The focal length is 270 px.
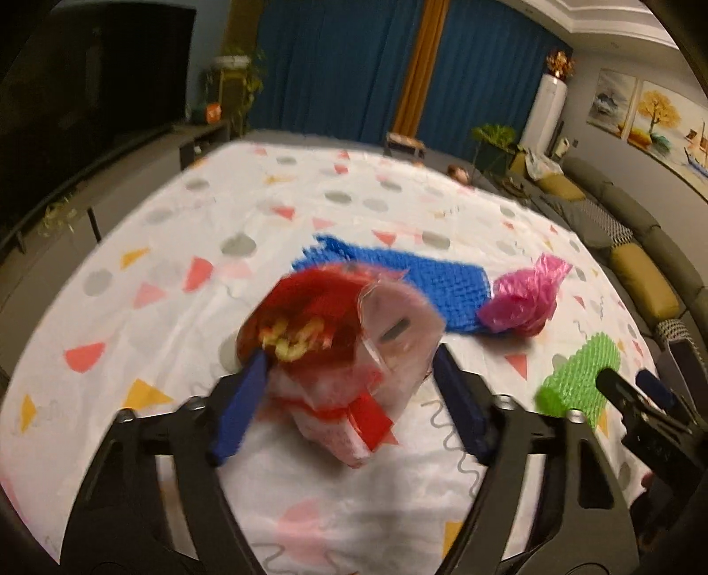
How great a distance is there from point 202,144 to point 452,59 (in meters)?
2.665

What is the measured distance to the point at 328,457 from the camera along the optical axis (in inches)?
4.45

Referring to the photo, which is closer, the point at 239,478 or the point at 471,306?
the point at 239,478

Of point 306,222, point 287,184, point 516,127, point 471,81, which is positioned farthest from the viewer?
point 516,127

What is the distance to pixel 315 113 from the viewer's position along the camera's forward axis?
2615mm

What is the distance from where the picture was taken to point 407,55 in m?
2.087

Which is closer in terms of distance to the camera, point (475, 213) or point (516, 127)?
point (475, 213)

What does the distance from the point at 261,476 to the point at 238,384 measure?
6.3cm

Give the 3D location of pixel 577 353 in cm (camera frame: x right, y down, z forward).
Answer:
(19.9, 6.3, 16.8)

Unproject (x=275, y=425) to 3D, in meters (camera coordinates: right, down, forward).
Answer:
(-0.038, 0.073, 0.120)

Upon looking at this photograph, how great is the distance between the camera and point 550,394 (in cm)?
14.3

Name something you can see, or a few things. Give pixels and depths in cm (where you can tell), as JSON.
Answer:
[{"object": "green net", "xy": [580, 376]}, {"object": "patterned white cloth", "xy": [177, 248], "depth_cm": 19.7}]

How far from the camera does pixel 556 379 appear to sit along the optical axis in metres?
0.148

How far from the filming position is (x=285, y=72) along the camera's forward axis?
2.261 meters

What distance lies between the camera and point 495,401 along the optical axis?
70 millimetres

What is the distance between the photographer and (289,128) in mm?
2731

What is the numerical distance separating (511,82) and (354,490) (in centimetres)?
366.1

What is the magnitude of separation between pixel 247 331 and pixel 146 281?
13.0cm
